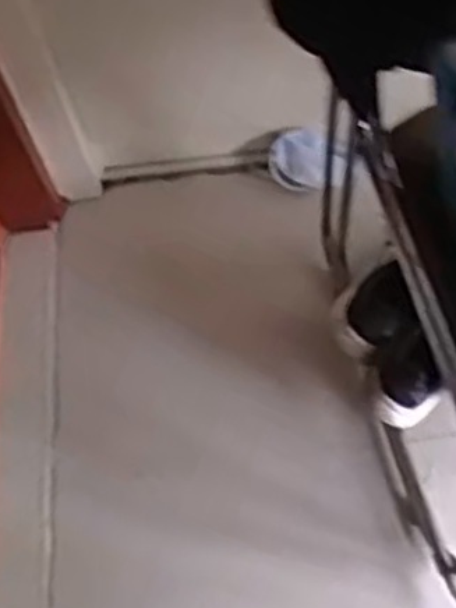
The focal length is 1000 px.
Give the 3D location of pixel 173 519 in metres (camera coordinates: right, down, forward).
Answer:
(-0.065, 0.264, 1.337)

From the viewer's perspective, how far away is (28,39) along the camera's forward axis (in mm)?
1274

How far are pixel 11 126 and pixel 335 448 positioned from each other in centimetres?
59.8

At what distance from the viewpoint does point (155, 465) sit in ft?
4.409

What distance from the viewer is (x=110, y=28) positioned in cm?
129.4

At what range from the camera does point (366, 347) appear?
1266 mm

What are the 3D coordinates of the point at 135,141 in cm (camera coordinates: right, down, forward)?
(-13.6, -24.1, 147.6)

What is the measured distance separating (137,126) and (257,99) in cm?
18.0

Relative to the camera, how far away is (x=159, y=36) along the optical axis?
1330 millimetres

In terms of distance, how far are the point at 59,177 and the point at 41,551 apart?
51.2 centimetres

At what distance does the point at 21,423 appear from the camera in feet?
4.456

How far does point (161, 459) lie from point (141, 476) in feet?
0.102

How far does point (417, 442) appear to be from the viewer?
4.331 feet

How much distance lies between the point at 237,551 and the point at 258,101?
23.98 inches

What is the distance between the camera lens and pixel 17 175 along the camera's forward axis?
1.382 metres

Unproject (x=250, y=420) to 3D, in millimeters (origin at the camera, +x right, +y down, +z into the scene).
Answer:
(32, 149, 1374)

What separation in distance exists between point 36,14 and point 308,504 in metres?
0.704

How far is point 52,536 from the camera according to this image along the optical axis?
1.329 metres
